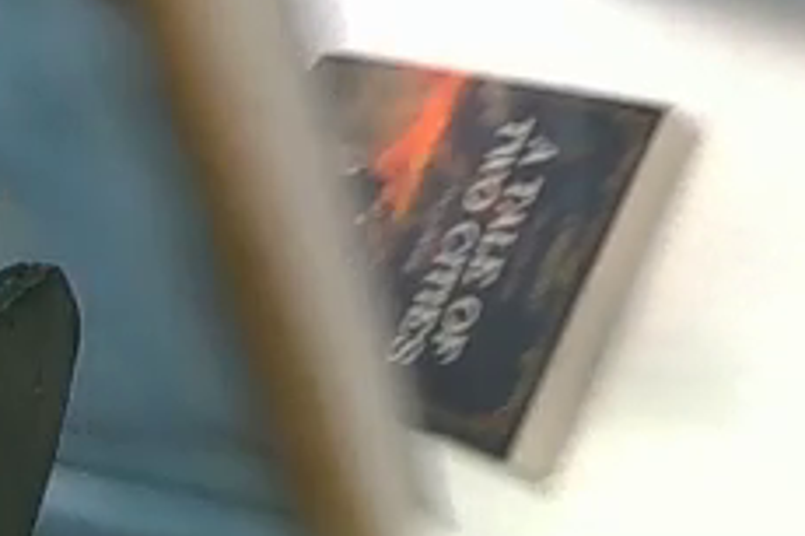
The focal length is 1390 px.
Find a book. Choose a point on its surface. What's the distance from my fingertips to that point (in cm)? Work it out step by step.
Where the fingertips would meet: at (464, 287), depth ≈ 14.9 cm
Book: at (512, 201), depth ≈ 53.9 cm
Ahead = object depth − fingertip depth = 53.9 − 14.9 = 39.0 cm
Right of the fingertips ≈ 0.5 cm
Down from the fingertips ≈ 1.7 cm
Total distance = √(ahead² + right² + down²) = √(39.0² + 0.5² + 1.7²) = 39.0 cm
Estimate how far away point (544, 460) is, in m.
0.49
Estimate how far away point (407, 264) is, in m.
0.56
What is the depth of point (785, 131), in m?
0.51
